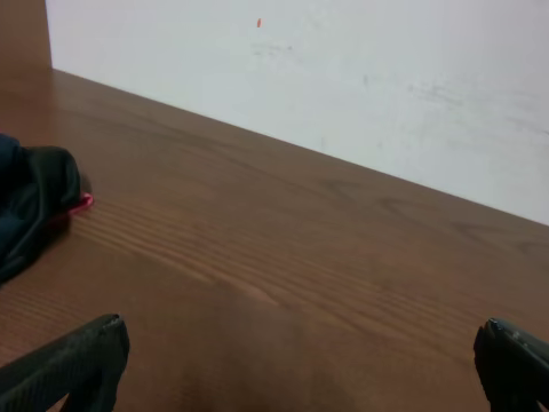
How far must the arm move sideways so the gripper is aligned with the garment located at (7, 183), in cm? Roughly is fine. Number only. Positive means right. -24
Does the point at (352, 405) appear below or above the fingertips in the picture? below
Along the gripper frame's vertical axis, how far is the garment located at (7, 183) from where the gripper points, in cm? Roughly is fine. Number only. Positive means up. -4
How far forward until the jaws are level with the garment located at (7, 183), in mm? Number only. 202
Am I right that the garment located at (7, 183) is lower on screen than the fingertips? no
